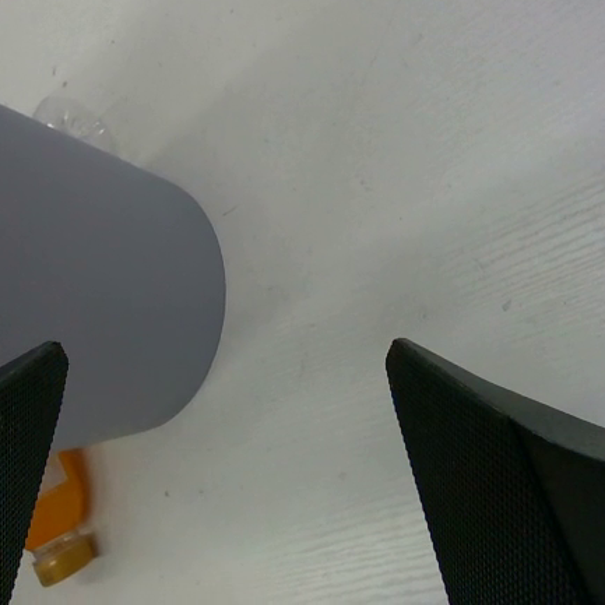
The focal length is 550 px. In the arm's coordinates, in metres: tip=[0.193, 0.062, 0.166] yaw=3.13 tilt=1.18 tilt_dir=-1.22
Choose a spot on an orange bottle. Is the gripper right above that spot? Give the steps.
Orange bottle: pixel (62, 521)
Where the gripper would land: (436, 356)
Error right in the image ≈ -0.261 m
Error up in the image ≈ -0.113 m
Image right, in the arm's axes = (cos(yaw), sin(yaw)) = (cos(3.13), sin(3.13)) = (-1.000, 0.012)
Image up, in the arm's axes = (-sin(yaw), cos(yaw)) = (-0.012, -1.000)
Move = error right · image right + error up · image up = -0.261 · (-1.000, 0.012) + (-0.113) · (-0.012, -1.000) = (0.262, 0.110) m
Target = tip + move = (0.193, 0.062) + (0.262, 0.110) = (0.455, 0.172) m
Length of the move = √(0.262² + 0.110²) = 0.284 m
Lined up (within 0.02 m)? 0.284 ≥ 0.02, so no
